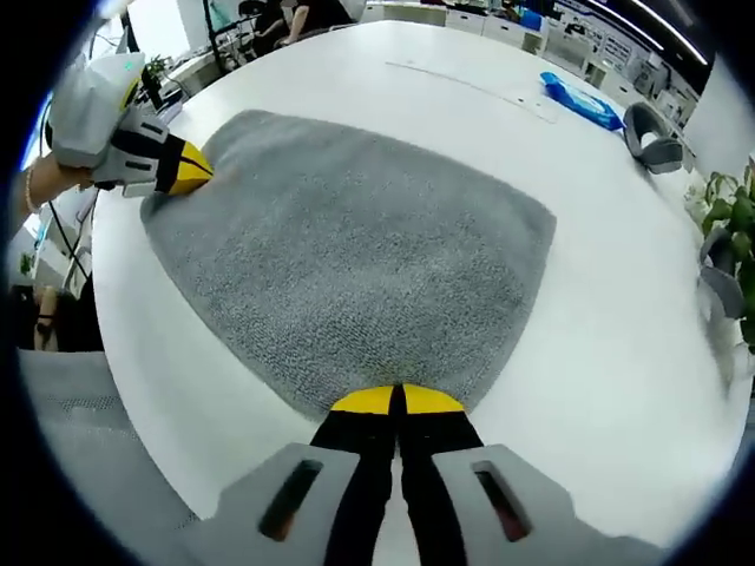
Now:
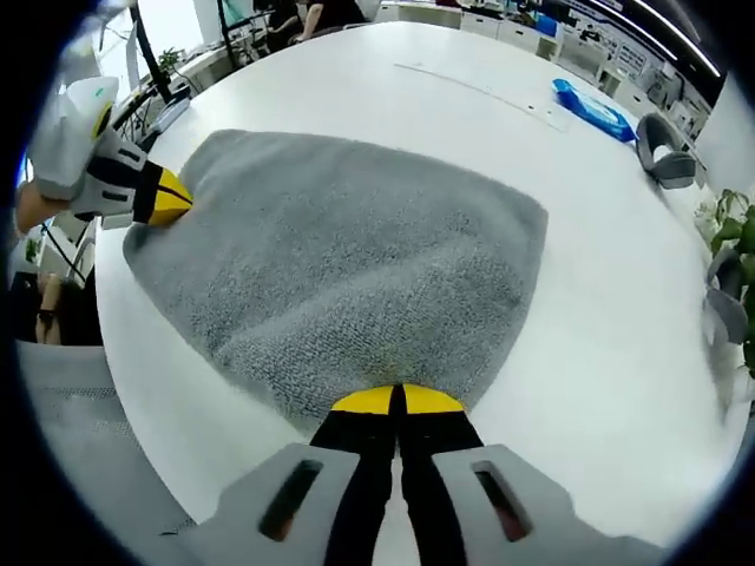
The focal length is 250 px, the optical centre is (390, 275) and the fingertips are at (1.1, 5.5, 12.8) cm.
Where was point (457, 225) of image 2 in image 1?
[462, 223]
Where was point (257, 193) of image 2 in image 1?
[276, 172]
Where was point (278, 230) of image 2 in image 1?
[291, 208]
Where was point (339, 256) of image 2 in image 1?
[344, 237]
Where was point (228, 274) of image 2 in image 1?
[236, 242]
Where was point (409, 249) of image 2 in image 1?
[413, 239]
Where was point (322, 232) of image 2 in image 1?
[332, 214]
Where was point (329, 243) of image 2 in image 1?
[337, 224]
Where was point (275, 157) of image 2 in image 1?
[296, 140]
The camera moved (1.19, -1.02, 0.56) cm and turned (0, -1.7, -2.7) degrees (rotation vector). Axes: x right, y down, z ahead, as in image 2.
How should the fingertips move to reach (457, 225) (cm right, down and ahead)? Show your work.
Match in image 1: (462, 223)
Lens distortion: too large to triangulate
Estimated depth ≈ 14.5 cm
Right of the camera ≈ 4.0 cm
Down from the camera ≈ -3.0 cm
Offset = (right, down, depth) − fingertips = (4.0, -3.0, 14.5) − (1.1, 5.5, 12.8) = (2.9, -8.5, 1.7) cm
Would the fingertips close on that exact spot? no
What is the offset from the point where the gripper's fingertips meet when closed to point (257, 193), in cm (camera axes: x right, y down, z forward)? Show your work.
Match in image 1: (276, 172)
Lens distortion: too large to triangulate
Estimated depth ≈ 16.5 cm
Right of the camera ≈ -10.1 cm
Down from the camera ≈ -6.2 cm
Offset = (right, down, depth) − fingertips = (-10.1, -6.2, 16.5) − (1.1, 5.5, 12.8) = (-11.2, -11.7, 3.7) cm
Would the fingertips close on that exact spot? no
